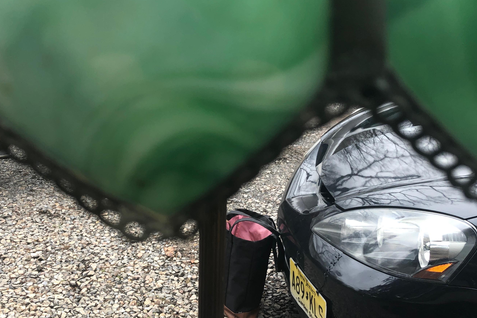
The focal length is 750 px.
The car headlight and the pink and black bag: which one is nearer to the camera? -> The car headlight.
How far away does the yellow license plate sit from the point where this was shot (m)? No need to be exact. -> 2.2 metres.
